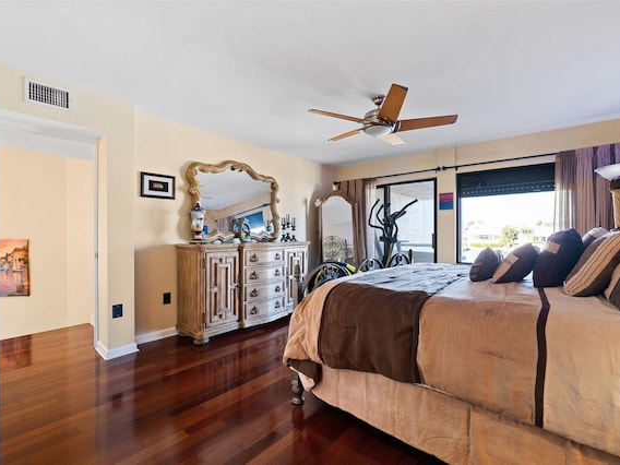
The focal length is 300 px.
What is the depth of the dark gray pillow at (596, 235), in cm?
195.6
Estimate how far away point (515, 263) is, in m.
1.910
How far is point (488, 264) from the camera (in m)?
2.057
